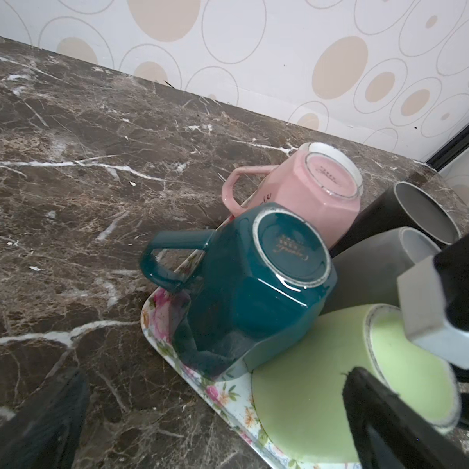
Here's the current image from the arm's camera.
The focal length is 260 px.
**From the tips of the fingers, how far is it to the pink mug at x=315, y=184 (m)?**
Approximately 0.143m.

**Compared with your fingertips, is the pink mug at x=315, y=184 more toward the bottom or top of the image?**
The pink mug at x=315, y=184 is closer to the top edge than the fingertips.

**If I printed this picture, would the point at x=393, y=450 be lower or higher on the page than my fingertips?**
The point at x=393, y=450 is lower in the picture.

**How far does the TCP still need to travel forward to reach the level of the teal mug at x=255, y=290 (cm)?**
4.3cm.

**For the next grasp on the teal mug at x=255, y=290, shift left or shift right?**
Confirmed: right.

